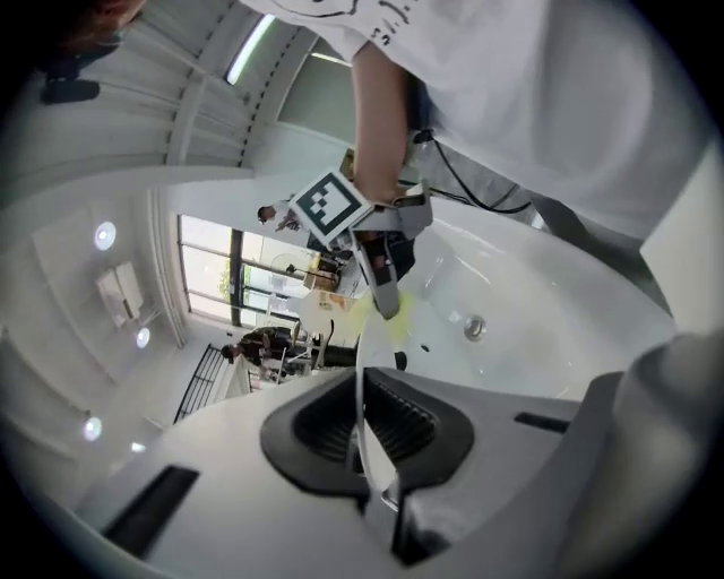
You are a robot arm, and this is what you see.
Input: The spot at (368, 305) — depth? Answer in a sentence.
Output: In this image, the depth of the spot at (368, 305) is roughly 22.8 cm.
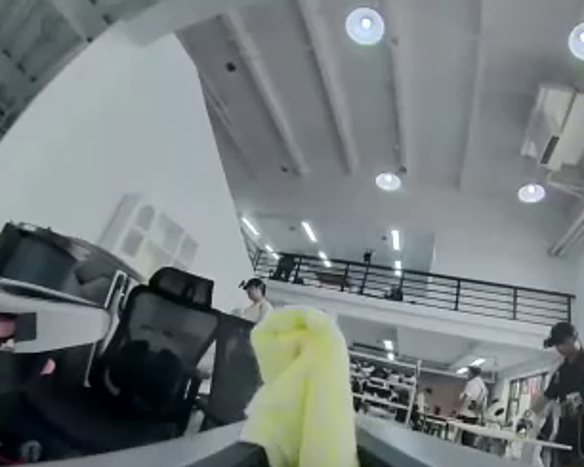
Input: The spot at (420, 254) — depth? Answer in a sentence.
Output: In this image, the depth of the spot at (420, 254) is roughly 582.3 cm.
